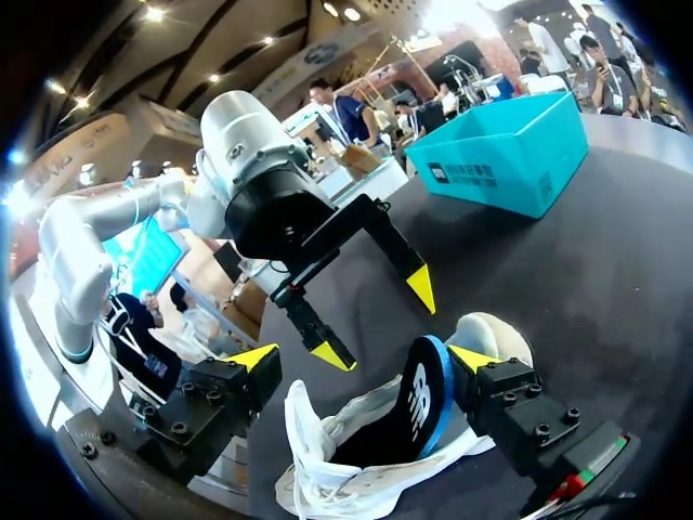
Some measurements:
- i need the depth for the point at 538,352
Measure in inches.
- Depth: 6.5 in.
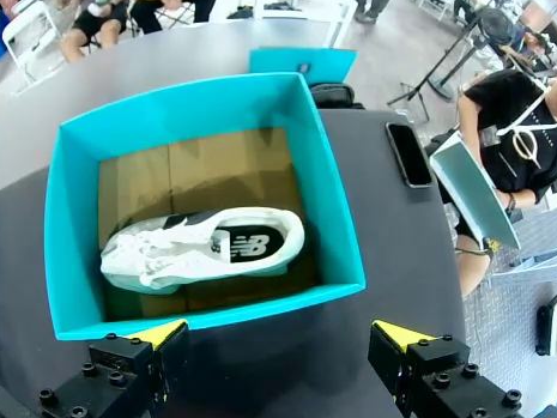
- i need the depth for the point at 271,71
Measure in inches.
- Depth: 34.5 in.
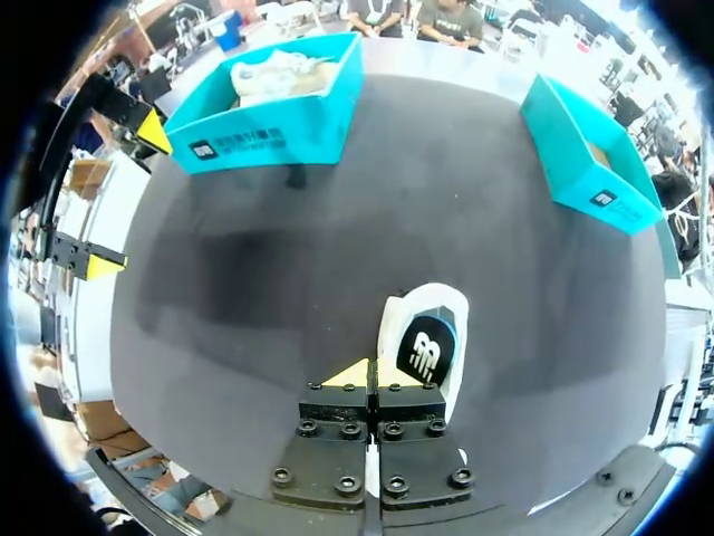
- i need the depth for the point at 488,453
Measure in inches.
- Depth: 10.0 in.
